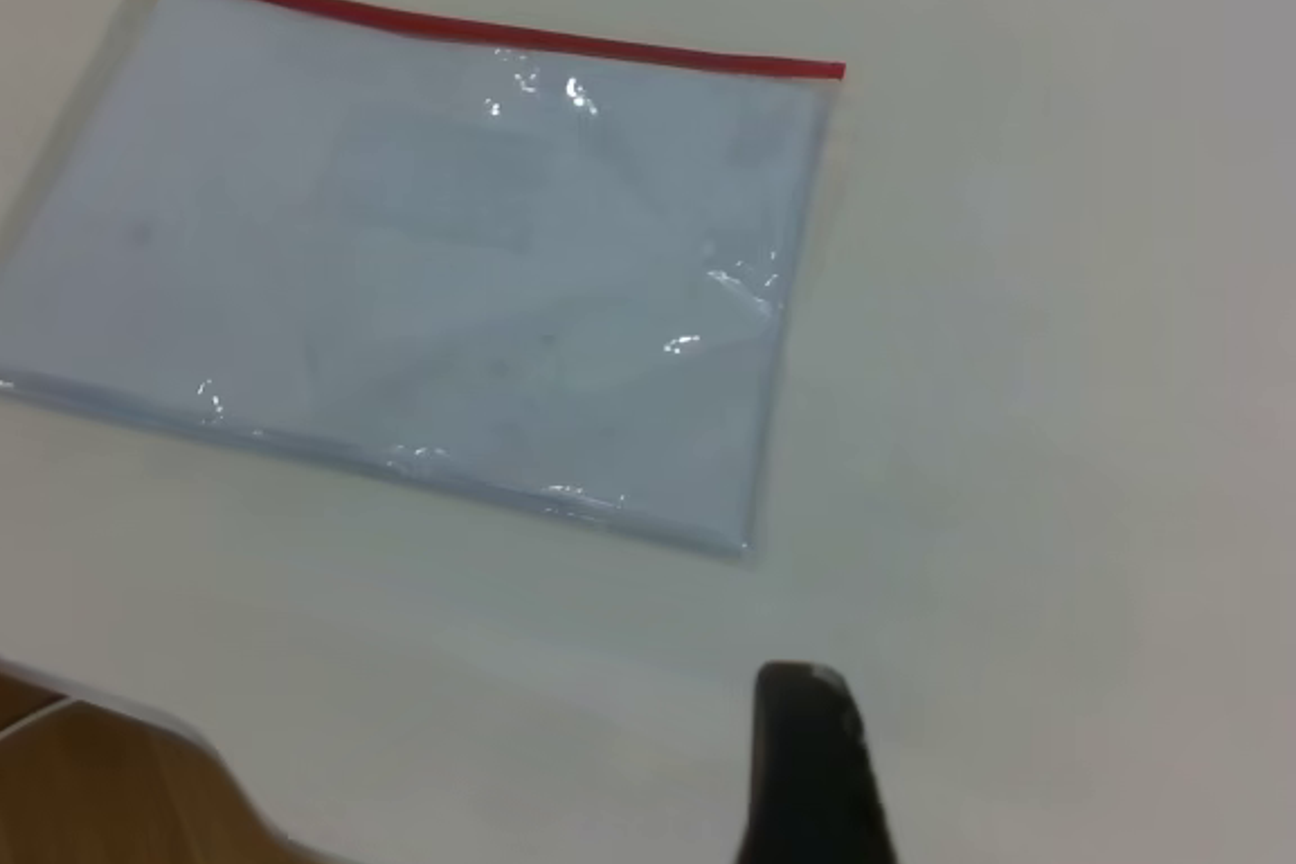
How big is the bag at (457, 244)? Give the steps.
Actual size ≈ 31.3 cm
Edge pixels: (41, 162), (787, 310)
Apparent size = sqrt((787 - 41)^2 + (310 - 162)^2) = 761 px
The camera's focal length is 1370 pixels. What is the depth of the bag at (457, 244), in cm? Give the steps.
Depth = focal length * actual size / apparent size = 1370 * 31.3 / 761 = 56.3 cm
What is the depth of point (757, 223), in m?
0.578
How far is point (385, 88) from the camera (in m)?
0.601
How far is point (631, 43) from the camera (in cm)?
62.6
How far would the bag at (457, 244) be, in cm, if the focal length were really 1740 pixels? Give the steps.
Depth = focal length * actual size / apparent size = 1740 * 31.3 / 761 = 71.6 cm
